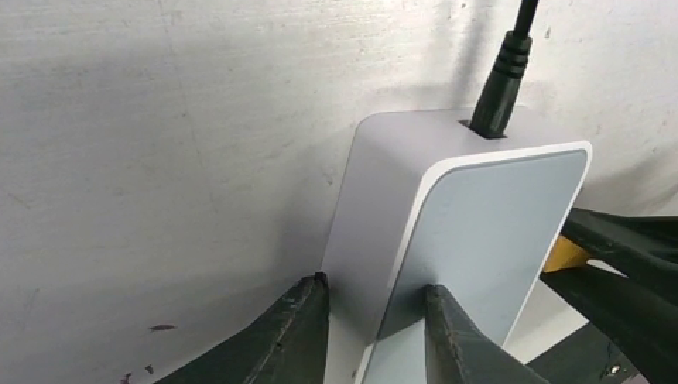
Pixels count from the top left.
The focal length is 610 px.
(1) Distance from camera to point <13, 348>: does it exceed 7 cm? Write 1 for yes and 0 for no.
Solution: 1
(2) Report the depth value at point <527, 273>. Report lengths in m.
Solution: 0.173 m
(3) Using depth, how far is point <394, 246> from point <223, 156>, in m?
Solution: 0.040 m
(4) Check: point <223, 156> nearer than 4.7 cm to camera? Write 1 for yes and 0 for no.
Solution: 0
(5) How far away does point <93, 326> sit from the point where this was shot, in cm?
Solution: 12.0 cm
